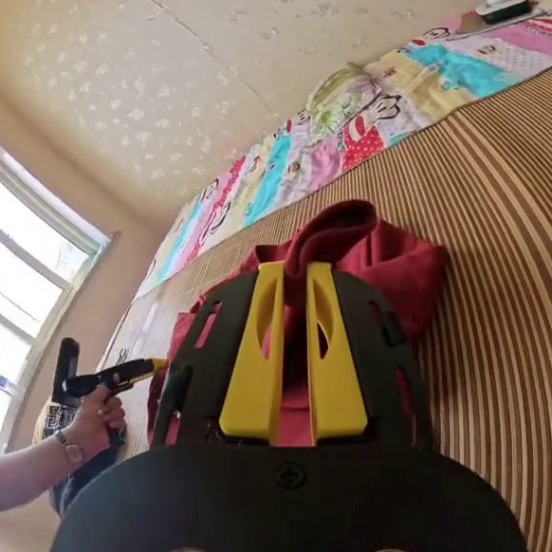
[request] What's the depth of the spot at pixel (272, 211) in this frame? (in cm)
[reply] The camera is separated from the spot at pixel (272, 211) by 69.2 centimeters.
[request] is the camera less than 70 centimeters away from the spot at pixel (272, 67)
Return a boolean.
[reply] false
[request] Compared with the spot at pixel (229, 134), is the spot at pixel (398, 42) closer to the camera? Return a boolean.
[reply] true
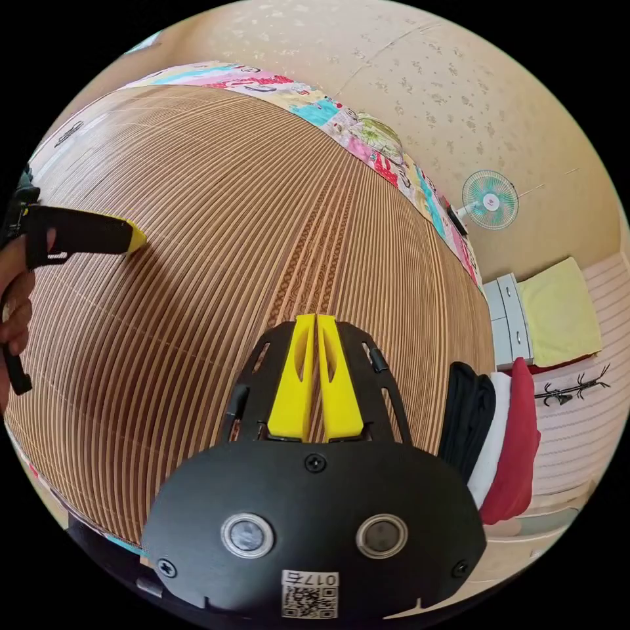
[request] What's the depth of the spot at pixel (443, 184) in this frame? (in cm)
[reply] The camera is separated from the spot at pixel (443, 184) by 96.6 centimeters.
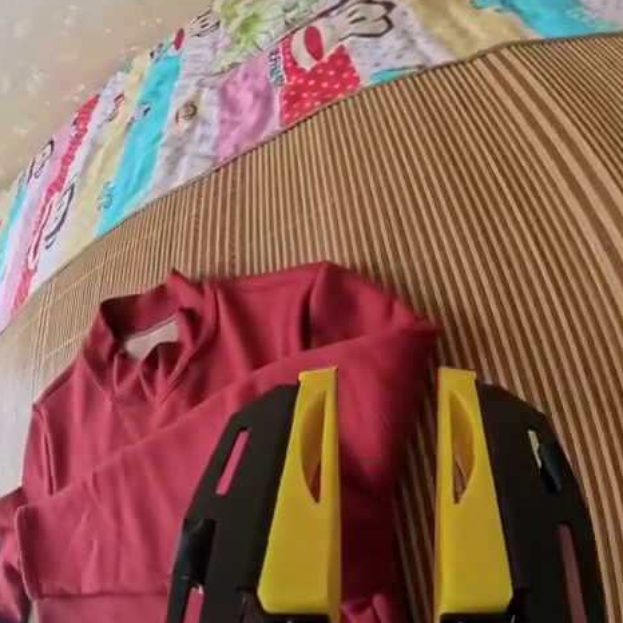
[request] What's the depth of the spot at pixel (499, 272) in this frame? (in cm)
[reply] The camera is separated from the spot at pixel (499, 272) by 23.7 centimeters.
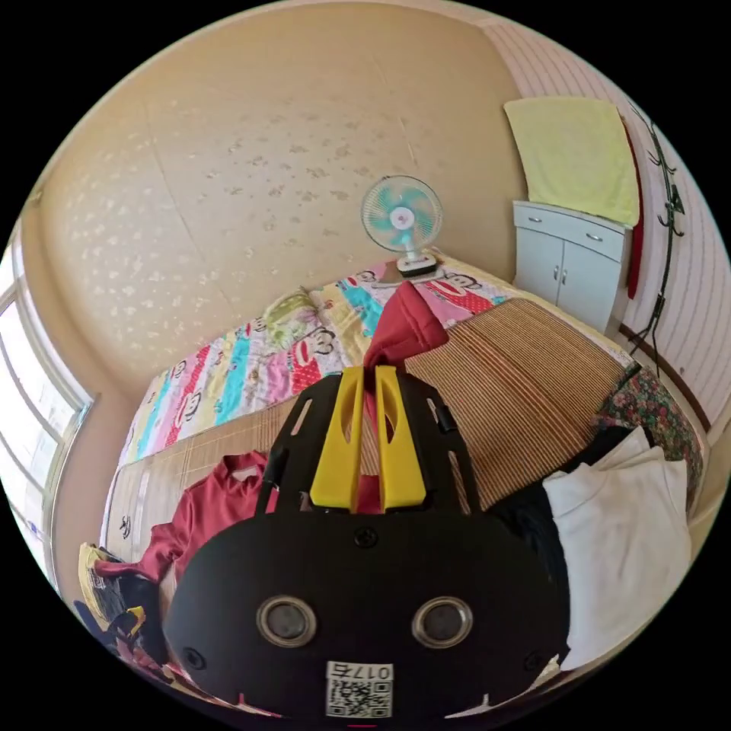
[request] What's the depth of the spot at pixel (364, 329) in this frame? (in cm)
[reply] The camera is separated from the spot at pixel (364, 329) by 80.7 centimeters.
